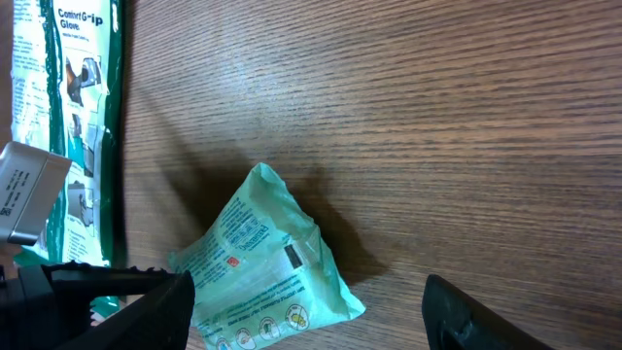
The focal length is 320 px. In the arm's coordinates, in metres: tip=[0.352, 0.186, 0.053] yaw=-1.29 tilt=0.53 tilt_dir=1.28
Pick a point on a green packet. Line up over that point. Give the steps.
Green packet: at (68, 30)
Where the gripper would land: (367, 229)
Gap right in the picture: about -0.215 m
Gap up in the picture: about 0.115 m
Picture right, in the arm's axes = (cos(yaw), sin(yaw)) = (cos(-1.29), sin(-1.29)) = (0.277, -0.961)
Picture up, in the arm's axes = (-sin(yaw), cos(yaw)) = (0.961, 0.277)
Move = gap right * picture right + gap up * picture up = -0.215 * (0.277, -0.961) + 0.115 * (0.961, 0.277) = (0.051, 0.238) m
Target = tip + move = (0.352, 0.186) + (0.051, 0.238) = (0.403, 0.424) m
Distance to move = sqrt(0.051^2 + 0.238^2) = 0.243 m
Lined up to begin with (within 0.02 m)? 0.243 >= 0.02, so no
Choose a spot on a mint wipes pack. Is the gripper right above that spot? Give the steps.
Mint wipes pack: at (273, 292)
Where the gripper would land: (367, 229)
Gap right in the picture: about -0.038 m
Gap up in the picture: about -0.030 m
Picture right, in the arm's axes = (cos(yaw), sin(yaw)) = (cos(-1.29), sin(-1.29)) = (0.277, -0.961)
Picture up, in the arm's axes = (-sin(yaw), cos(yaw)) = (0.961, 0.277)
Move = gap right * picture right + gap up * picture up = -0.038 * (0.277, -0.961) + (-0.030) * (0.961, 0.277) = (-0.039, 0.028) m
Target = tip + move = (0.352, 0.186) + (-0.039, 0.028) = (0.313, 0.214) m
Distance to move = sqrt((-0.039)^2 + 0.028^2) = 0.048 m
Lined up (within 0.02 m)? 0.048 >= 0.02, so no
